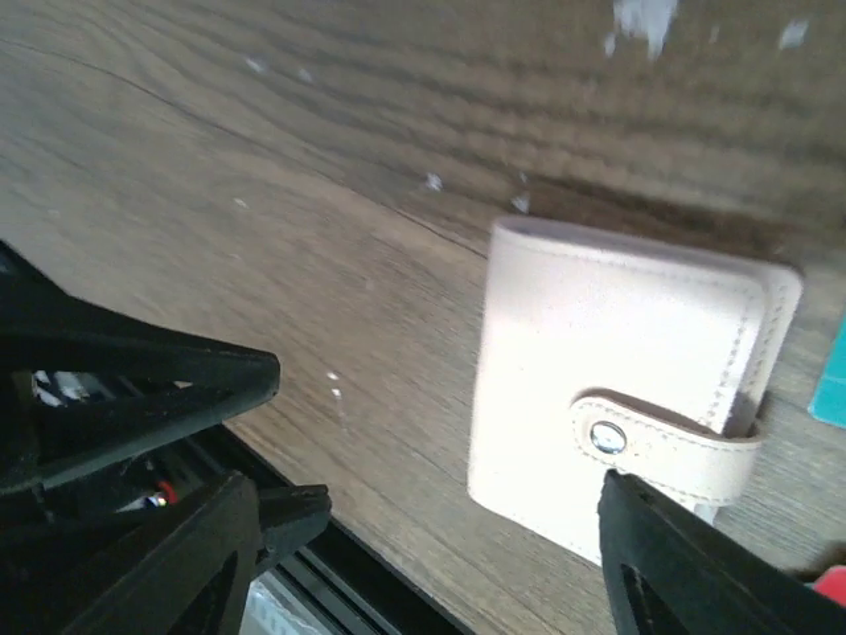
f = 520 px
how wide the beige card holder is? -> 7.9 cm
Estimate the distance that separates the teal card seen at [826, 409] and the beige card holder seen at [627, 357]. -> 4.9 cm
